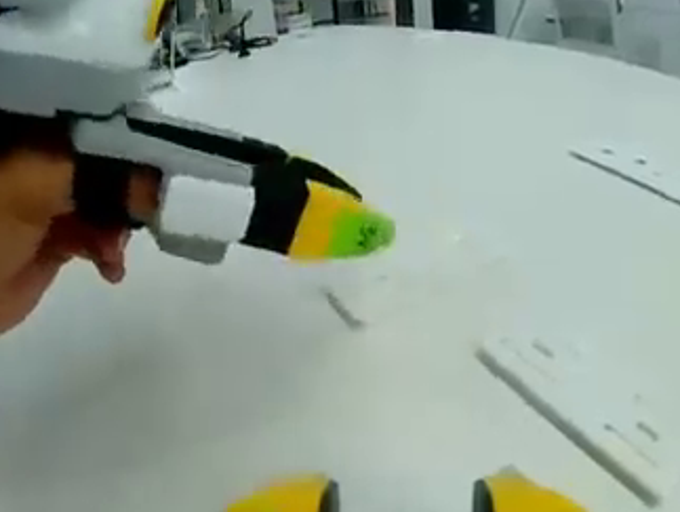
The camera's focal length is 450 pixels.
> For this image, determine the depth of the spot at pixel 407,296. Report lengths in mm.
Roughly 232 mm.
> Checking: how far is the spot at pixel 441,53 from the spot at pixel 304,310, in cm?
I'd say 83.0 cm.
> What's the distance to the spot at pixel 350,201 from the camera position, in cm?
Its depth is about 17.5 cm.
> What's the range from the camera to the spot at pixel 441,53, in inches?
34.6 in from the camera.
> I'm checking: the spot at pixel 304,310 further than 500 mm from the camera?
No.
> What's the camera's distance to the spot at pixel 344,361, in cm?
The depth is 20.0 cm.
